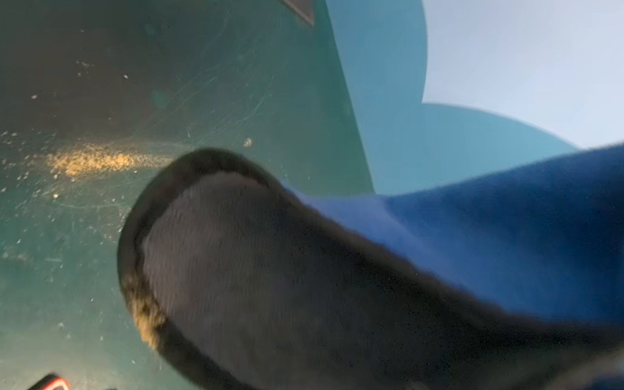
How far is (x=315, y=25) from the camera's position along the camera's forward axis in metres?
0.459

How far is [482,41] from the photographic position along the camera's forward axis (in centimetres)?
48.4

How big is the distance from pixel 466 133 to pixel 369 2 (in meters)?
0.201

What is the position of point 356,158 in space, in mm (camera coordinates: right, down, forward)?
(53, -45, 520)

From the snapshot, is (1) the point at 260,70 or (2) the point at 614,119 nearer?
(1) the point at 260,70

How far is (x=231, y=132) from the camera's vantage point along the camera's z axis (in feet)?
1.028

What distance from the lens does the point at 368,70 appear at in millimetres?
544

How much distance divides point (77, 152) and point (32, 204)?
0.035 metres

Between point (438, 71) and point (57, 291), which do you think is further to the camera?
point (438, 71)

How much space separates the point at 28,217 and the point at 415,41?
1.534ft

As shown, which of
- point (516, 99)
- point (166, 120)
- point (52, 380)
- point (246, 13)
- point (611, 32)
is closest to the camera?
point (52, 380)

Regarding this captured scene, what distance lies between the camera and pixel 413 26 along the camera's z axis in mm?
504

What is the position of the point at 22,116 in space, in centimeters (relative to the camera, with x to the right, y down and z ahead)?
(-14.4, -3.6, 17.8)

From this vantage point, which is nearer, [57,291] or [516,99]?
[57,291]

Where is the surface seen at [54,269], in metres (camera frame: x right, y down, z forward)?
(-0.130, 0.035, 0.188)

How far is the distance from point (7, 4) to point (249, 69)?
192 mm

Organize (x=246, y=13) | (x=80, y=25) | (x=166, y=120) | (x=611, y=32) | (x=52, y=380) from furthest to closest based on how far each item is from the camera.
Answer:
1. (x=611, y=32)
2. (x=246, y=13)
3. (x=166, y=120)
4. (x=80, y=25)
5. (x=52, y=380)

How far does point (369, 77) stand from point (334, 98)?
0.092 metres

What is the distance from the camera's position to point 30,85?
182mm

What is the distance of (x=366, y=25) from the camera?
20.62 inches

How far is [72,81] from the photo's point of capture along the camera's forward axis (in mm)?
201

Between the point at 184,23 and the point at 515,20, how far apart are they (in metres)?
0.377

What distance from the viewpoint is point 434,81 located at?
52.0 centimetres
